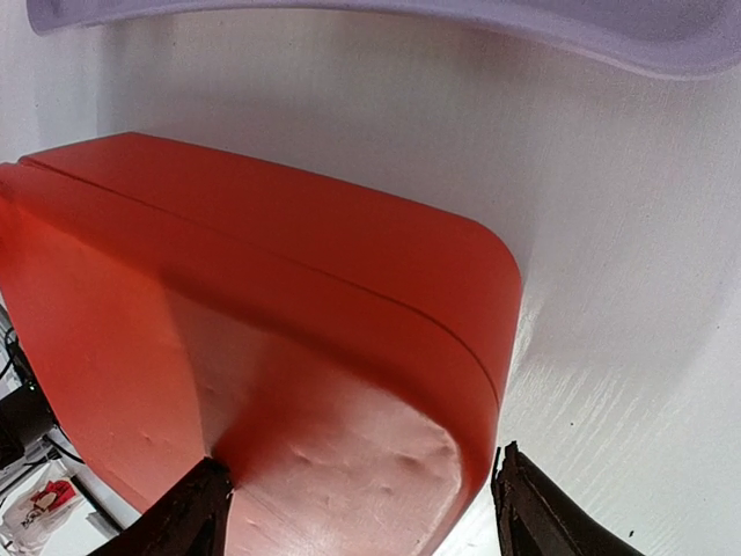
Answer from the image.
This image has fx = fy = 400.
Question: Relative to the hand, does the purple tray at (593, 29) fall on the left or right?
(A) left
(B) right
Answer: B

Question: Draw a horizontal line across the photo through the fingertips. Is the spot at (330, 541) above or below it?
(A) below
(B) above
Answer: A

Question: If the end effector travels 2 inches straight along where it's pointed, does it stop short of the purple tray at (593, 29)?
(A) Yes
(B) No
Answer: B

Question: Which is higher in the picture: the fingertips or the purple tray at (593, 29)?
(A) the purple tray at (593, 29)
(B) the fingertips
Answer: A

